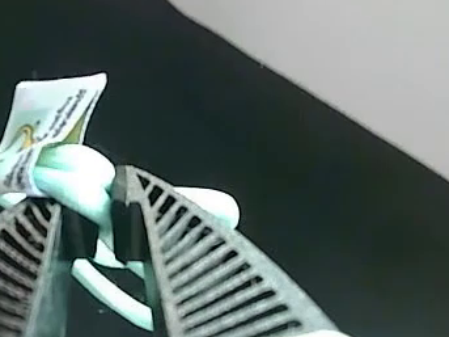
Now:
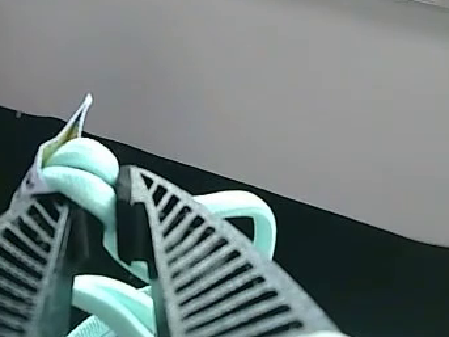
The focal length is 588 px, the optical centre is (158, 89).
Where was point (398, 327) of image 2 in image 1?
out of view
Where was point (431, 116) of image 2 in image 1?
out of view
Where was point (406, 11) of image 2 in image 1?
out of view
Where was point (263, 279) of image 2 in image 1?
on the gripper
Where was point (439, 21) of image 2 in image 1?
out of view
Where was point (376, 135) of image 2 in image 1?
out of view
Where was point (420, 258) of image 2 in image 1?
out of view
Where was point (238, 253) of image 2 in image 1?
on the gripper
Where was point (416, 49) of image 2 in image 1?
out of view
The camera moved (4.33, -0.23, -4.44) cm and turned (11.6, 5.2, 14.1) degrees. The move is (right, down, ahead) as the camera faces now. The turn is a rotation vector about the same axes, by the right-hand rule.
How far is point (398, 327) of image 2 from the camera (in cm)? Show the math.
In image 1: out of view, so can't triangulate
Estimated depth ≈ 51.1 cm
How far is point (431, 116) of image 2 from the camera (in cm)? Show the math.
In image 1: out of view, so can't triangulate
Estimated depth ≈ 50.5 cm
